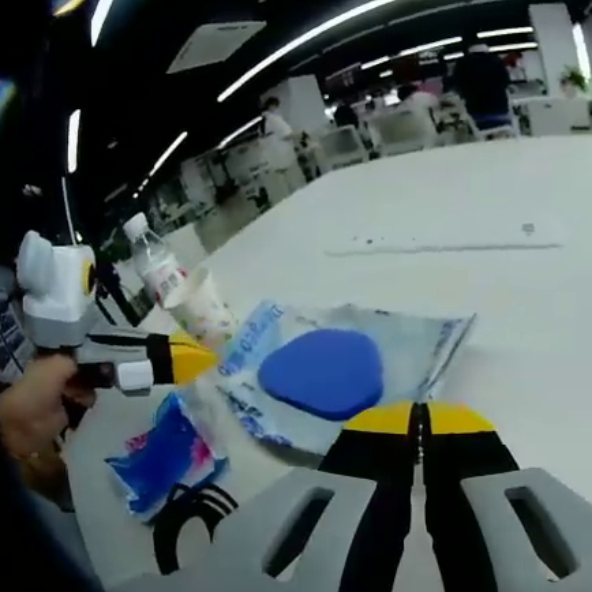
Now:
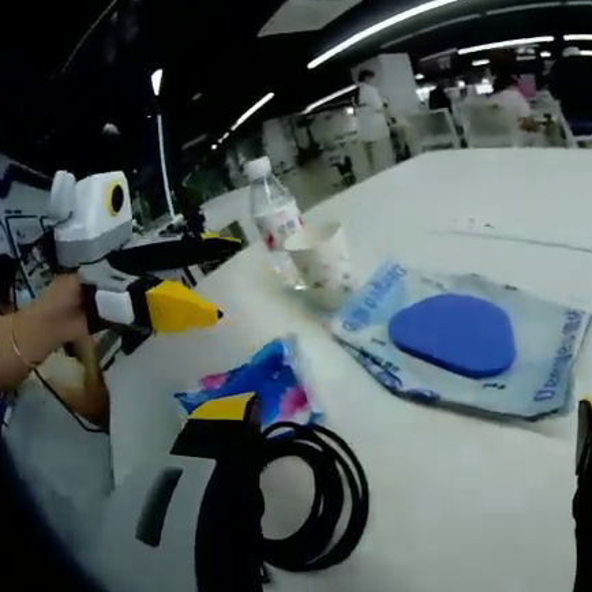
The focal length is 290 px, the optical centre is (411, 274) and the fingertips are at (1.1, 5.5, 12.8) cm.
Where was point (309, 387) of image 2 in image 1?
[210, 435]
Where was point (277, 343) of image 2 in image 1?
[172, 396]
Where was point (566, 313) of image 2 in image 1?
[442, 326]
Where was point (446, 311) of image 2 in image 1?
[313, 349]
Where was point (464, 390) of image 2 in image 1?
[323, 433]
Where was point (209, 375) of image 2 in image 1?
[134, 438]
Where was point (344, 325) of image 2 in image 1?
[220, 370]
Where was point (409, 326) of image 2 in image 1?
[276, 369]
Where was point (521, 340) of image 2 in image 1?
[389, 369]
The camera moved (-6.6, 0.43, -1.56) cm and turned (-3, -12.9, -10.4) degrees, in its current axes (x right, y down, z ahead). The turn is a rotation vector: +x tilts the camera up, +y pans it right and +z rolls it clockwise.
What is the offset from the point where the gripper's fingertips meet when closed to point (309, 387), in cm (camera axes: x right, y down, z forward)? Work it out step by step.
Same point in image 1: (210, 435)
Lens distortion: too large to triangulate
Depth ~ 21.9 cm
Right of the camera ~ -8.6 cm
Down from the camera ~ 9.5 cm
Offset = (right, down, depth) - fingertips = (-8.6, 9.5, 21.9) - (1.1, 5.5, 12.8) = (-9.7, 4.0, 9.1) cm
If I closed now, would that point be between the fingertips? no
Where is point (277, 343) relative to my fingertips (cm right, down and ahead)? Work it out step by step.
Same point in image 1: (172, 396)
Lens distortion: too large to triangulate
Depth ~ 20.7 cm
Right of the camera ~ -10.6 cm
Down from the camera ~ 5.4 cm
Offset = (right, down, depth) - fingertips = (-10.6, 5.4, 20.7) - (1.1, 5.5, 12.8) = (-11.7, -0.1, 7.9) cm
If I closed now, would that point be between the fingertips? no
